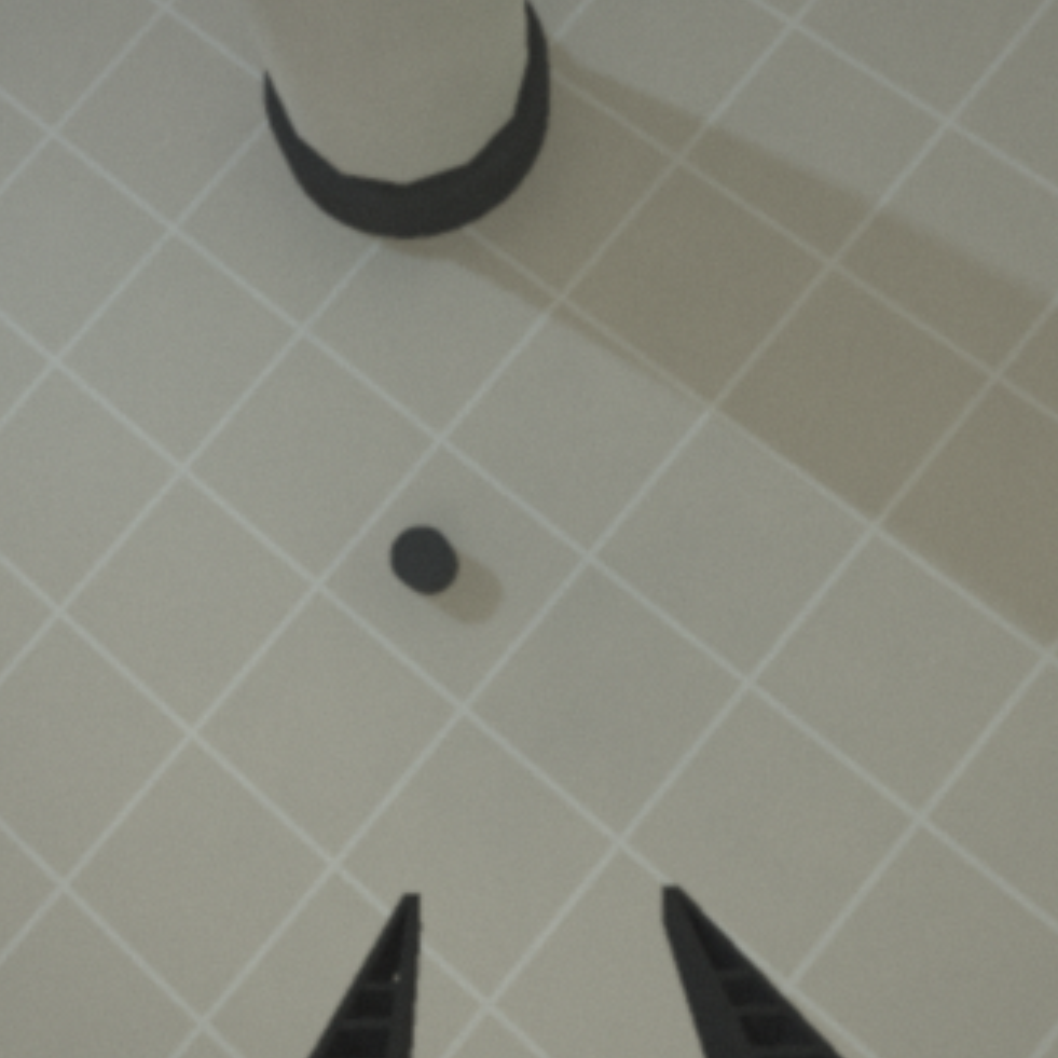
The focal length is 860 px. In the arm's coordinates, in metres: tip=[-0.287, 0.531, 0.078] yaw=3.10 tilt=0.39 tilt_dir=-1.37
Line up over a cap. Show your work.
Cap: pixel (425, 561)
Going straight down, the gripper lands at: (550, 827)
Error right in the picture ~ -0.032 m
Error up in the picture ~ 0.076 m
Picture right, in the arm's axes = (cos(yaw), sin(yaw)) = (cos(3.10), sin(3.10)) = (-0.999, 0.042)
Picture up, in the arm's axes = (-sin(yaw), cos(yaw)) = (-0.042, -0.999)
Move = error right * picture right + error up * picture up = -0.032 * (-0.999, 0.042) + 0.076 * (-0.042, -0.999) = (0.029, -0.077) m
New position = tip + move = (-0.287, 0.531) + (0.029, -0.077) = (-0.258, 0.454) m
Distance to move = sqrt(0.029**2 + (-0.077)**2) = 0.082 m
Lined up before the move (within 0.02 m)? 0.082 >= 0.02, so no
